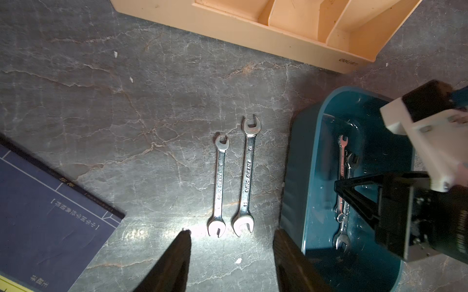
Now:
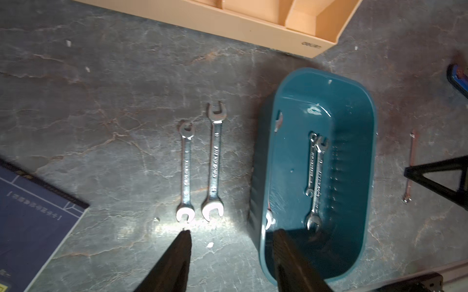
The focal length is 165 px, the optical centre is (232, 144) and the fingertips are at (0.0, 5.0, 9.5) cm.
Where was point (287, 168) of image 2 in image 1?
[317, 184]
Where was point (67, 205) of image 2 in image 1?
[105, 215]
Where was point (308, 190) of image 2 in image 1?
[337, 208]
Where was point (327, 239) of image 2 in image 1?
[354, 259]
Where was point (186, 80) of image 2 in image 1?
[223, 93]
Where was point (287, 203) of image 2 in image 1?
[315, 220]
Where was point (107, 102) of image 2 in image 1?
[147, 113]
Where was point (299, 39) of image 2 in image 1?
[338, 56]
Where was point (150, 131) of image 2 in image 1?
[186, 142]
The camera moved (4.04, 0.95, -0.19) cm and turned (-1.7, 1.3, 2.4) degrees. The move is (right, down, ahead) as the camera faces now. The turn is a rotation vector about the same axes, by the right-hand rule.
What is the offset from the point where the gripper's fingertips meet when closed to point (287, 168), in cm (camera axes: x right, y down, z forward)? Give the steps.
Same point in image 1: (317, 184)
Lens distortion: small
Corrected for the turn = (317, 184) rotated by (1.7, -1.3, -2.4) degrees = (313, 175)
Shift in x = 313 - 287 = 26 px
Pixels from centre = 313 - 232 = 81 px
Depth = (focal length * move right - pixels from centre * move ahead) / shift = (165 * 4.04 - 81 * (-0.19)) / 26 = (666.6 - (-15.39)) / 26 = 681.99 / 26 = 26.2 cm
Right of the camera ~ 8.9 cm
Down from the camera ~ 3.5 cm
Offset = (right, down, depth) - fingertips = (8.9, 3.5, 26.2) - (0.0, 5.0, 9.5) = (8.9, -1.5, 16.7) cm
Between the fingers? no
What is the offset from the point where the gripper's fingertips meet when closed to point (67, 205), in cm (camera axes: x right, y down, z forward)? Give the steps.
Same point in image 1: (105, 215)
Lens distortion: small
Corrected for the turn = (105, 215) rotated by (1.7, -1.3, -2.4) degrees = (104, 216)
Shift in x = 104 - 67 = 37 px
Pixels from centre = 104 - 232 = -128 px
Depth = (focal length * move right - pixels from centre * move ahead) / shift = (165 * 4.04 - (-128) * (-0.19)) / 37 = (666.6 - 24.32) / 37 = 642.28 / 37 = 17.4 cm
Right of the camera ~ -17.5 cm
Down from the camera ~ 6.1 cm
Offset = (right, down, depth) - fingertips = (-17.5, 6.1, 17.4) - (0.0, 5.0, 9.5) = (-17.5, 1.1, 7.9) cm
Between the fingers? no
